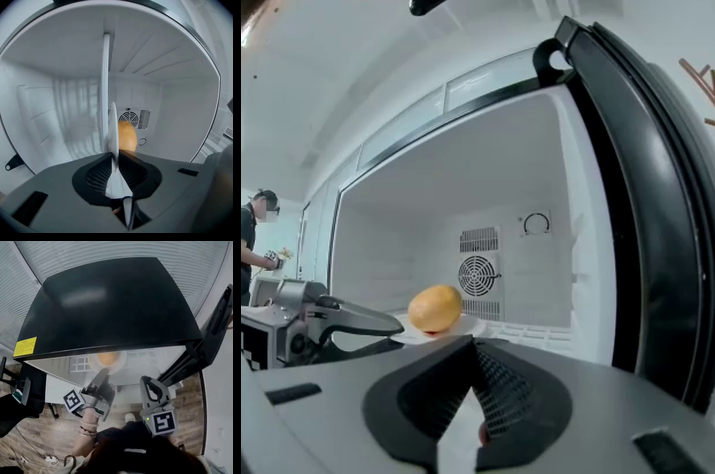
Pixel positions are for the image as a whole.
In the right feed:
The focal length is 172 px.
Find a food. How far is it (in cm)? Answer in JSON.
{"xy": [434, 308], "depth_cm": 20.1}
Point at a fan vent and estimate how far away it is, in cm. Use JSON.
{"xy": [479, 273], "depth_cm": 33.5}
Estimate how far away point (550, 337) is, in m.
0.204
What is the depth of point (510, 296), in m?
0.301
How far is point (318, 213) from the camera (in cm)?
200.6
